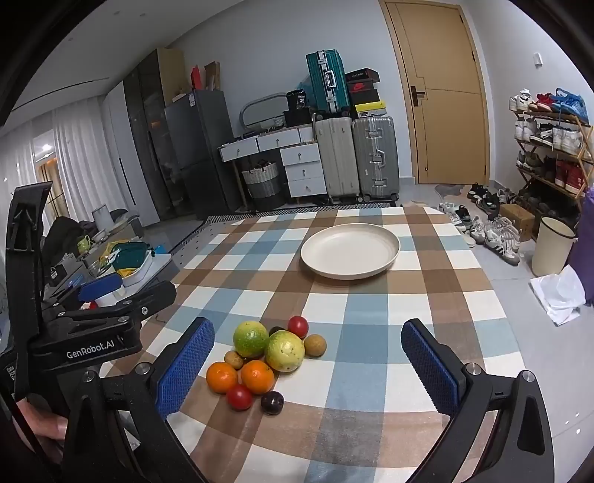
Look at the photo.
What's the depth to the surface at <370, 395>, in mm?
around 209 mm
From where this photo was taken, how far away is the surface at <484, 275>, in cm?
around 31.3 cm
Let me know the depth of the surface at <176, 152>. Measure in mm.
around 1980 mm
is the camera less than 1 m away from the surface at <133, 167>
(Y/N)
N
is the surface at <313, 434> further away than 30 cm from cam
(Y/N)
N
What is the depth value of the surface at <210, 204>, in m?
around 2.261 m
